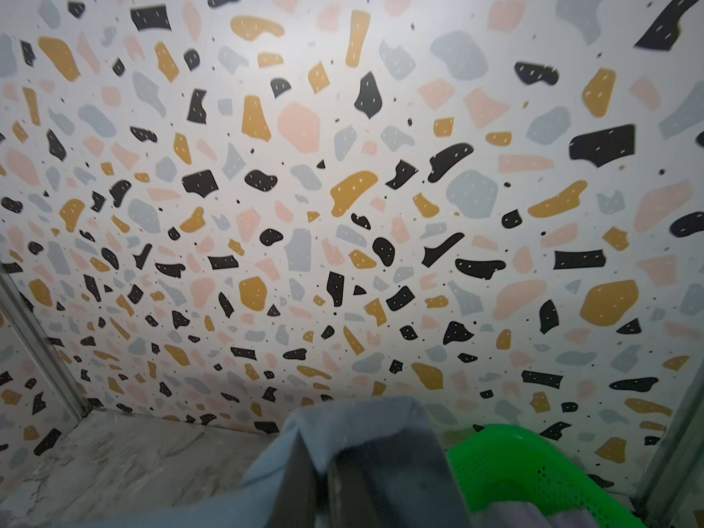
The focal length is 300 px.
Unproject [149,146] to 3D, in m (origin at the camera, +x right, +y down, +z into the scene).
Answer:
(-0.299, -0.162, 0.404)

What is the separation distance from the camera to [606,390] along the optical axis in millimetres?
463

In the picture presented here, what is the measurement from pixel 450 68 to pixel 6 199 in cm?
75.3

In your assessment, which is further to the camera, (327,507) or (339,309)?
(339,309)

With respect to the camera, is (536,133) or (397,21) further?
(536,133)

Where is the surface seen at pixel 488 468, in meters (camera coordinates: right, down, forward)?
(0.217, 0.311, 0.510)

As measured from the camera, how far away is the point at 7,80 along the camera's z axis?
1.265ft

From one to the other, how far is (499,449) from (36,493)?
2.893ft

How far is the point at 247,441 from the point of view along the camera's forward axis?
0.612 m

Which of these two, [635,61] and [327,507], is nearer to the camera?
[327,507]

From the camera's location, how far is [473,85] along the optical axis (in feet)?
1.084

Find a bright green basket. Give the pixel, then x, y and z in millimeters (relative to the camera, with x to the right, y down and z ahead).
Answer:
[546, 467], at (290, 287, 485)

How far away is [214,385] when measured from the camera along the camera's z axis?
23.92 inches

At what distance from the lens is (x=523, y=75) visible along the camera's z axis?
1.055ft

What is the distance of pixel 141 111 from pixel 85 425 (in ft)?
2.384

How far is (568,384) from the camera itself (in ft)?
1.543

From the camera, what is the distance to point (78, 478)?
0.555 metres

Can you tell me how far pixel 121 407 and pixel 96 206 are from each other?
52.3 centimetres
